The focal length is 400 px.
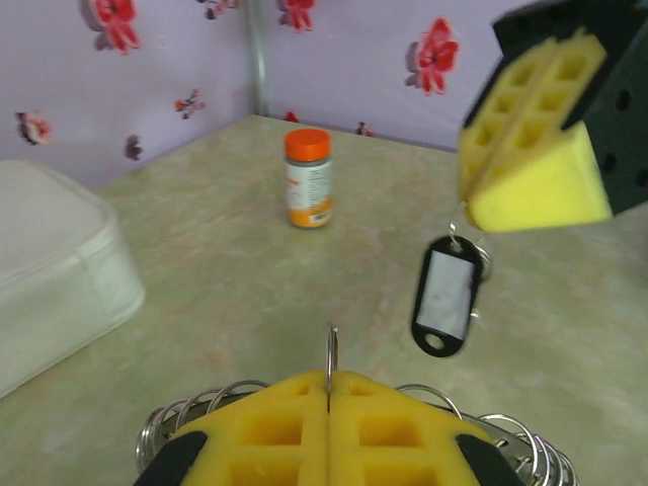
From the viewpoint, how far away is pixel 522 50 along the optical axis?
0.480 ft

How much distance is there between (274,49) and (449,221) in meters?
0.53

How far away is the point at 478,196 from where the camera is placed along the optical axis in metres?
0.13

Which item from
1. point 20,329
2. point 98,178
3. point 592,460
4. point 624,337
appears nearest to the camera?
point 592,460

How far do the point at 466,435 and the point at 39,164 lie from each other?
1.648ft

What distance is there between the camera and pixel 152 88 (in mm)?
640

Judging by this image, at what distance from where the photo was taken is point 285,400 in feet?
0.25

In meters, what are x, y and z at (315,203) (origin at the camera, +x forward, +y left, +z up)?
(0.463, 0.010, 0.046)

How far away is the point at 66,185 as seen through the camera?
386 mm

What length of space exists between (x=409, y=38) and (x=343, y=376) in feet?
2.30

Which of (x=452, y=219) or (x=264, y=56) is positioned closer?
(x=452, y=219)

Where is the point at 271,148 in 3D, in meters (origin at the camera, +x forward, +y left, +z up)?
(0.689, 0.090, 0.163)

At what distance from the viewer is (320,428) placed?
0.216 feet

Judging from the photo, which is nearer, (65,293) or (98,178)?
(65,293)

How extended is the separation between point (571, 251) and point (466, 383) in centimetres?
23.8

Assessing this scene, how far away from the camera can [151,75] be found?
2.073 ft

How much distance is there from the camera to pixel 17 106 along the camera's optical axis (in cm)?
48.6

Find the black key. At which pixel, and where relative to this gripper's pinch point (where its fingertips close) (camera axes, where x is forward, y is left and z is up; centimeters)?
[442, 294], offset (6.3, -4.6, 0.9)
